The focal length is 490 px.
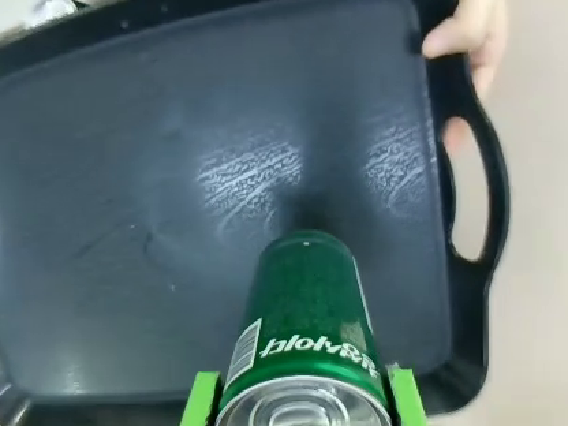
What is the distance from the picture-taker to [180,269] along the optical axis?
36.2 cm

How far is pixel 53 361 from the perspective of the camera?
0.391 m

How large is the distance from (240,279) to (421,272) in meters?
0.130

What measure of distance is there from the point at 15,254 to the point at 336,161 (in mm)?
271

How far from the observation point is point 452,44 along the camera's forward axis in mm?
265

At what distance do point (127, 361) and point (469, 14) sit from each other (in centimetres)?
35.6

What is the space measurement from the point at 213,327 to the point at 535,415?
16.91 inches

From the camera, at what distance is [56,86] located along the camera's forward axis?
34.4 centimetres

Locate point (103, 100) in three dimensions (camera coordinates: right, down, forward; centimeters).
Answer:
(-13.3, -8.3, 34.3)

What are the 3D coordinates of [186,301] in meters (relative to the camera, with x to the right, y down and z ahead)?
(-0.074, 0.066, 0.366)

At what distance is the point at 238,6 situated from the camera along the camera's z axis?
12.52 inches

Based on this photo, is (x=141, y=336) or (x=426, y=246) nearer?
(x=426, y=246)

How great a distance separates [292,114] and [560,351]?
0.423m

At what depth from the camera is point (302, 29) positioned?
31.9 cm

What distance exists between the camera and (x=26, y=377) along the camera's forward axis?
1.310 ft

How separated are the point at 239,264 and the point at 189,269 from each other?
0.128 feet

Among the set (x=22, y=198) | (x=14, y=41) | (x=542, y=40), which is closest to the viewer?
(x=14, y=41)

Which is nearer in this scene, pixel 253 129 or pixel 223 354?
pixel 253 129

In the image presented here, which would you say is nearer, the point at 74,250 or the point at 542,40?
the point at 74,250

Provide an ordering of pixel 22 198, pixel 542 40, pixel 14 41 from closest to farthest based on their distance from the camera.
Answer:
pixel 14 41, pixel 22 198, pixel 542 40

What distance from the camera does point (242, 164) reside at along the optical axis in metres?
0.342

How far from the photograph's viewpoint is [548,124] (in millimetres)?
443

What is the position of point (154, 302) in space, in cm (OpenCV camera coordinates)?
(-10.0, 6.8, 37.0)
